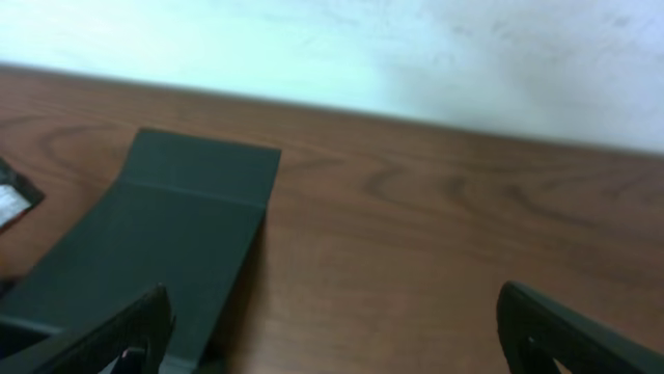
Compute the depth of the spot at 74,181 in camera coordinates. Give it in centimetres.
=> Approx. 43.2 centimetres.
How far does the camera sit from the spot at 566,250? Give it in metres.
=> Approx. 0.373 metres.
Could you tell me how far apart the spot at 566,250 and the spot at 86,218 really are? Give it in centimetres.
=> Approx. 54.8 centimetres.
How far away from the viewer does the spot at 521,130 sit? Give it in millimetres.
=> Approx. 425 millimetres.
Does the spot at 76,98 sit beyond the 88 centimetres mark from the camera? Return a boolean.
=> False
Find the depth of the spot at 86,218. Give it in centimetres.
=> Approx. 38.6 centimetres.
